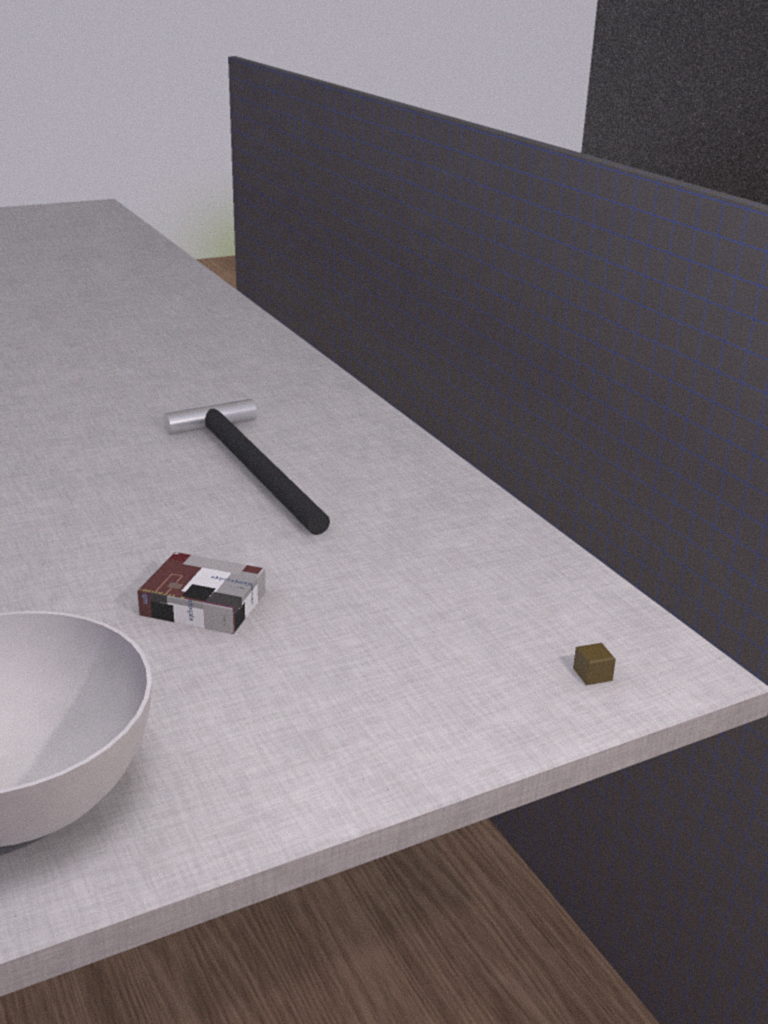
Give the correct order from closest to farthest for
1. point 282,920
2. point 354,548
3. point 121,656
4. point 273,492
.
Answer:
point 121,656, point 354,548, point 273,492, point 282,920

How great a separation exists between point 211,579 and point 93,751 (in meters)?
0.223

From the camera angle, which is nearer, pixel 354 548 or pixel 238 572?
pixel 238 572

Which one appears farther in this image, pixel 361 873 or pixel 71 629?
pixel 361 873

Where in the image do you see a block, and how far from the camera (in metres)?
(594, 663), 0.884 metres

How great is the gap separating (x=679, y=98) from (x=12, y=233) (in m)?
4.130

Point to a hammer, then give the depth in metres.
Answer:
(249, 455), 1.216 metres

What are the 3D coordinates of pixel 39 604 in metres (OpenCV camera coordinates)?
(-0.307, 0.083, 0.979)

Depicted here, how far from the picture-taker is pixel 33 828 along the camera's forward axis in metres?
0.675

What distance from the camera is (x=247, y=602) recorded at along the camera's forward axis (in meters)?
0.965

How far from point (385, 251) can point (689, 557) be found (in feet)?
2.833

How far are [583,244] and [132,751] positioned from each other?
3.269 ft

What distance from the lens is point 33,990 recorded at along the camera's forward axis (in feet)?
5.500

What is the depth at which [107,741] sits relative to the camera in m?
0.787

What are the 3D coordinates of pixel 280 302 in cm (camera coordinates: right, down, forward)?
(-23.1, -46.8, 245.1)

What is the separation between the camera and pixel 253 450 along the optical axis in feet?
4.007

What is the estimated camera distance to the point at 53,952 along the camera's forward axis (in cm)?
65.7

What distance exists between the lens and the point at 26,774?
77.7 centimetres

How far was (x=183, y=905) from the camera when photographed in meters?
0.691
